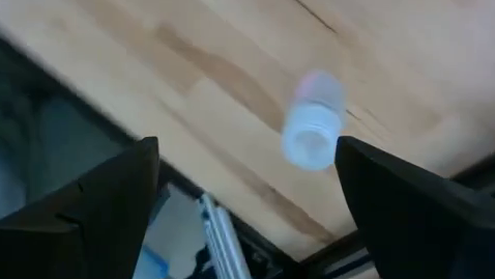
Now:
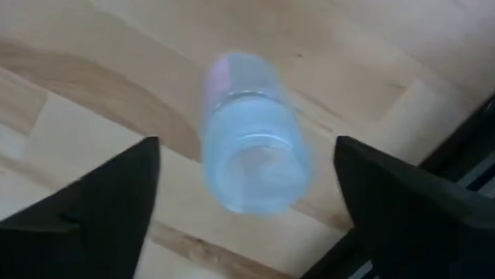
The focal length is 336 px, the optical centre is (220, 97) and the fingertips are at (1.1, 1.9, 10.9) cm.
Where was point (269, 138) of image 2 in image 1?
[321, 130]
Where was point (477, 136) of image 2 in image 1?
out of view
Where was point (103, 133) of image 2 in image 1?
[226, 105]
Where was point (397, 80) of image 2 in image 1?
[437, 112]
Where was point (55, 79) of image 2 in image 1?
[208, 69]
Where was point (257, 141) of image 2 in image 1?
[313, 129]
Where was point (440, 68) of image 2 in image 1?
[473, 112]
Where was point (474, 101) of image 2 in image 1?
out of view
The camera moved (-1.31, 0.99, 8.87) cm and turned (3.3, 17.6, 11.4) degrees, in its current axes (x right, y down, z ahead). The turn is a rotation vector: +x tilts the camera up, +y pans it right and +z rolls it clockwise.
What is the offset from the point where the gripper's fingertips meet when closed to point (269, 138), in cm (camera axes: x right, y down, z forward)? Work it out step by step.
Same point in image 1: (321, 130)
Lens distortion: small
With the camera's turn undone = (321, 130) rotated by (-3.3, -17.6, -11.4) degrees = (222, 138)
Shift in x = 222 − 269 = -47 px
Pixels from centre = 222 − 220 = 2 px
Depth = (focal length × move right − pixels from centre × move ahead) ÷ shift = (336 × (-1.31) − 2 × 8.87) ÷ (-47) = (-440.16 − 17.74) ÷ (-47) = -457.9 ÷ (-47) = 9.7 cm
Right of the camera = (x − centre x) × depth ÷ focal length = (269 − 220) × 9.7 ÷ 336 = 1.4 cm
Down from the camera = (y − centre y) × depth ÷ focal length = (138 − 97) × 9.7 ÷ 336 = 1.2 cm
Offset = (right, down, depth) − fingertips = (1.4, 1.2, 9.7) − (1.1, 1.9, 10.9) = (0.3, -0.7, -1.2) cm
Would closing now pinch that exact spot? maybe
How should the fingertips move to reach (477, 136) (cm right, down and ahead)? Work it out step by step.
Same point in image 1: out of view, so can't triangulate
Estimated depth ≈ 15.5 cm
Right of the camera ≈ 12.1 cm
Down from the camera ≈ 1.8 cm
Offset = (right, down, depth) − fingertips = (12.1, 1.8, 15.5) − (1.1, 1.9, 10.9) = (11.0, -0.1, 4.6) cm
Would closing now pinch that exact spot? no
